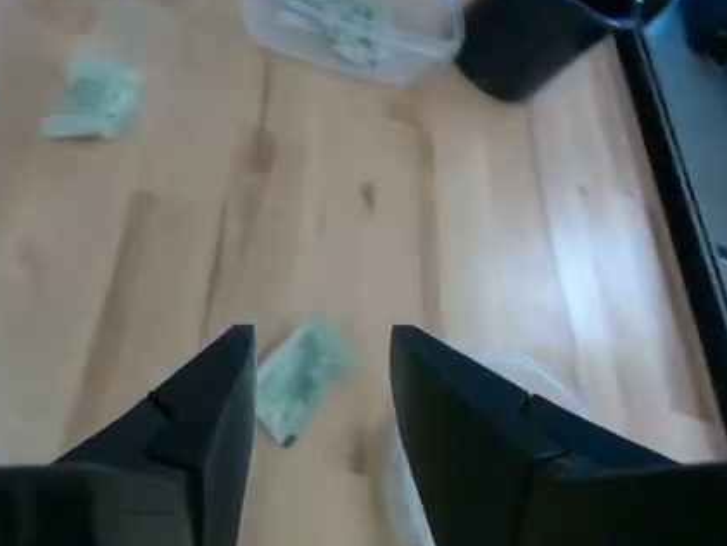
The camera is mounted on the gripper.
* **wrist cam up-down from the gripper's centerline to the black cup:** 8 centimeters up
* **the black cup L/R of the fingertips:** Right
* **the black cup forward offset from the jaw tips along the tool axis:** 29 centimeters
